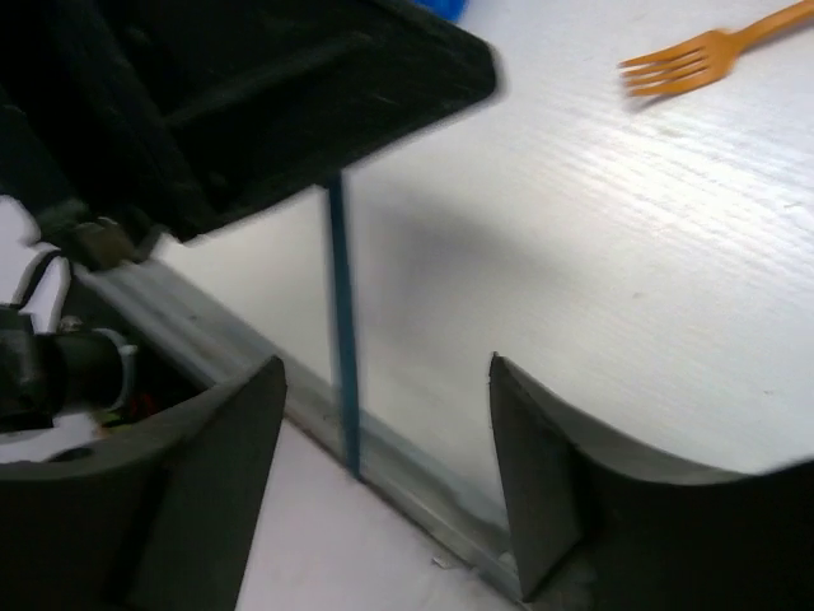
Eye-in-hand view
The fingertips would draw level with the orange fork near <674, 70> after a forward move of 15.5 cm.
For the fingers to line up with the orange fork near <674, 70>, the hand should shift 13.2 cm to the right.
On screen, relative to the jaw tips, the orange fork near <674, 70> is higher.
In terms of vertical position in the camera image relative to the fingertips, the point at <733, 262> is further up.
